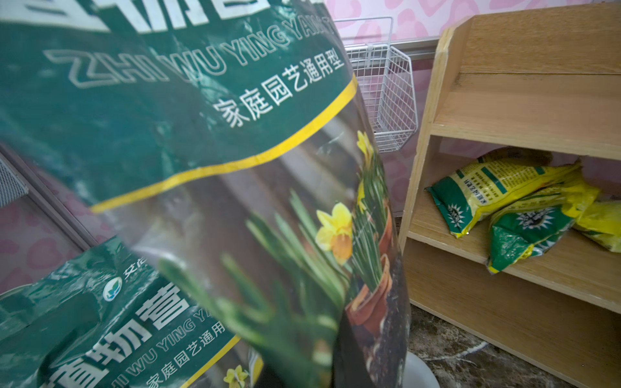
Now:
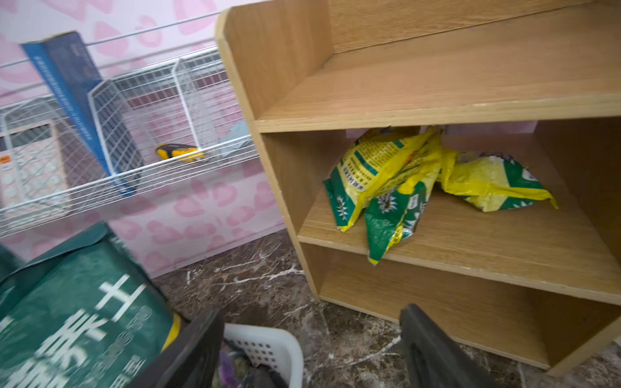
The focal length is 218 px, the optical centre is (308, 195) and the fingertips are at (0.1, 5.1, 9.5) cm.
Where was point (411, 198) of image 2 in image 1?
[570, 221]
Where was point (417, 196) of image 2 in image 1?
[571, 221]
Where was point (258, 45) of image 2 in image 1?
[452, 60]
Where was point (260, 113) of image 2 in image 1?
[435, 117]
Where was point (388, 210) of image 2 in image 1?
[532, 227]
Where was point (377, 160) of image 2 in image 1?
[511, 180]
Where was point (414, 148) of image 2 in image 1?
[553, 177]
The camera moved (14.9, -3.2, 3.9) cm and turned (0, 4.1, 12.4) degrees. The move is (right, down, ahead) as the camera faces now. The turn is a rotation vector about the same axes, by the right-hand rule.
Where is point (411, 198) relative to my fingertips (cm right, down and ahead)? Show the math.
In image 1: (570, 221)
Lens distortion: small
Without the rotation = (570, 221) rotated by (0, -4.1, -12.4) degrees = (534, 168)
Parallax in x = 534 - 411 = 123 px
Pixels from centre = 534 - 308 = 226 px
Depth = (focal length × move right - pixels from centre × move ahead) / parallax = (218 × 14.9 - 226 × 3.9) / 123 = (3248.2 - 881.4) / 123 = 2366.8 / 123 = 19.2 cm
Right of the camera = (x - centre x) × depth / focal length = (411 - 308) × 19.2 / 218 = 9.1 cm
Down from the camera = (y - centre y) × depth / focal length = (198 - 195) × 19.2 / 218 = 0.3 cm
From the fingertips = (right, down, depth) - fingertips = (9.1, 0.3, 19.2) - (0.1, 5.1, 9.5) = (9.0, -4.8, 9.7) cm
Between the fingers? no
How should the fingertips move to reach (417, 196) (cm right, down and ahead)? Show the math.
In image 1: (571, 221)
Lens distortion: small
Without the rotation = (571, 221) rotated by (0, -4.1, -12.4) degrees = (535, 168)
Parallax in x = 535 - 417 = 118 px
Pixels from centre = 535 - 308 = 227 px
Depth = (focal length × move right - pixels from centre × move ahead) / parallax = (218 × 14.9 - 227 × 3.9) / 118 = (3248.2 - 885.3) / 118 = 2362.9 / 118 = 20.0 cm
Right of the camera = (x - centre x) × depth / focal length = (417 - 308) × 20.0 / 218 = 10.0 cm
Down from the camera = (y - centre y) × depth / focal length = (196 - 195) × 20.0 / 218 = 0.1 cm
From the fingertips = (right, down, depth) - fingertips = (10.0, 0.1, 20.0) - (0.1, 5.1, 9.5) = (9.9, -5.0, 10.5) cm
Between the fingers? no
